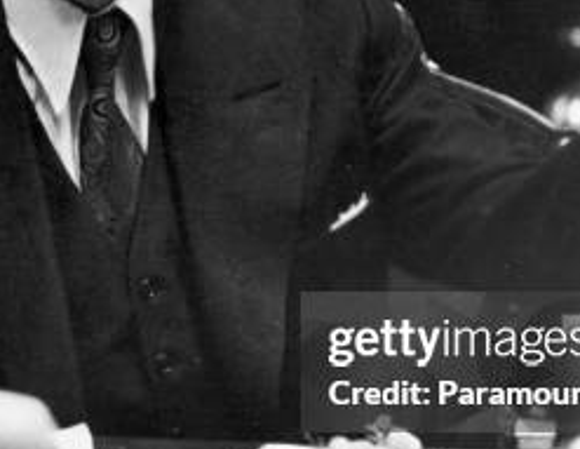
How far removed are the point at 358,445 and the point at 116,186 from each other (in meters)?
0.92

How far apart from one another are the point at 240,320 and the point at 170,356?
0.10 metres

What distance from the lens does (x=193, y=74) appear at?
8.10 ft

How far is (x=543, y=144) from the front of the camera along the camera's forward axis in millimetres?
2411

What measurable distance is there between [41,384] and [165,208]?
26 centimetres

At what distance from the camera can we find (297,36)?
2.52 m

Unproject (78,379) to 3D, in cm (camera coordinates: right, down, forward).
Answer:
(-25, 18, 237)

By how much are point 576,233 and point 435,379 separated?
30cm

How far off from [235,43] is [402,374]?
0.46 meters

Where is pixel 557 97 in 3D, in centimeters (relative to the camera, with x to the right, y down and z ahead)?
(35, -17, 267)

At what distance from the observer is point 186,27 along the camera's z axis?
249 cm

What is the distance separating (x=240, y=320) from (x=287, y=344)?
74mm

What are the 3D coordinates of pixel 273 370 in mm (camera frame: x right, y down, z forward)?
(-20, 175, 2438)

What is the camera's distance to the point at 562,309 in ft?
8.31

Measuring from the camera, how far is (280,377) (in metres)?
2.44

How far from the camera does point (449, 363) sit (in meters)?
2.55

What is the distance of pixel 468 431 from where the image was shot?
2.53 m

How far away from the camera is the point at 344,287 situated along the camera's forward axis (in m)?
2.52
